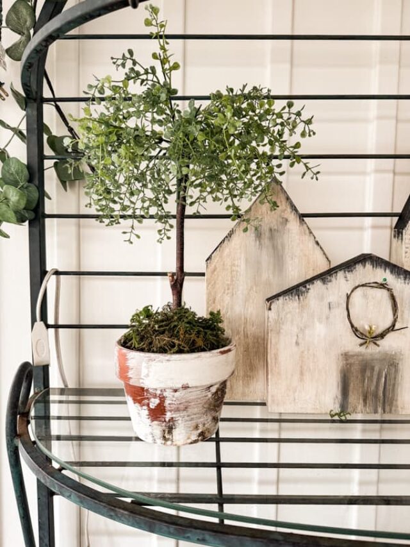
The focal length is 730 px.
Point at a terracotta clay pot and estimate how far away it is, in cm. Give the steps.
Pixel: (174, 392)
Edge pixels: (125, 392), (224, 392)
Size in the image = 224 - 125 = 99 px
Physical size ≈ 10.4 cm
Distance from the camera = focal length · physical size / size in the image = 730 · 10.4 / 99 = 76.7 cm
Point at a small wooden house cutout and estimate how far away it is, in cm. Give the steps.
Pixel: (258, 281)
Edge pixels: (229, 398), (281, 186)
Size in the image = √((281 - 229)² + (398 - 186)²) = 218 px
Physical size ≈ 26.6 cm
Distance from the camera = focal length · physical size / size in the image = 730 · 26.6 / 218 = 89.1 cm
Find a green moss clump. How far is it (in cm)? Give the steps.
Pixel: (174, 331)
Edge pixels: (127, 331), (224, 332)
Size in the image = √((224 - 127)² + (332 - 331)²) = 97 px
Physical size ≈ 10.6 cm
Distance from the camera = focal length · physical size / size in the image = 730 · 10.6 / 97 = 79.8 cm
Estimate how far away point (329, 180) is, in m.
0.962
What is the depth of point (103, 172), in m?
0.780
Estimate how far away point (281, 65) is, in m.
0.947
